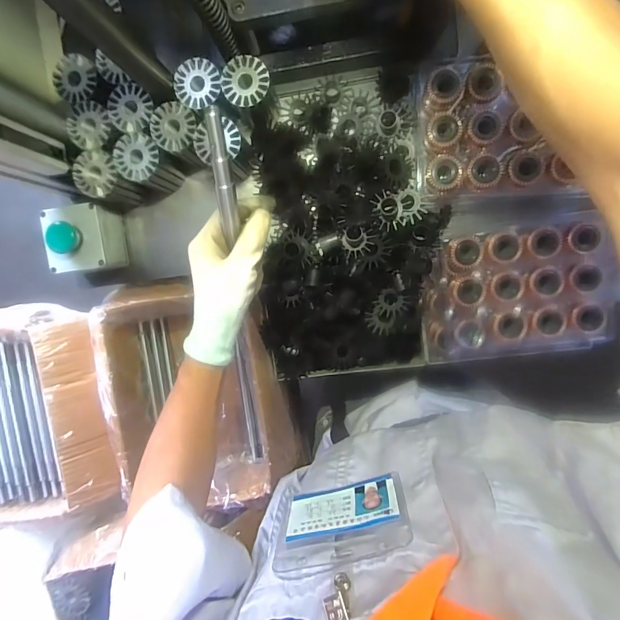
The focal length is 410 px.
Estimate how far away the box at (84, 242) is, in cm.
52.4
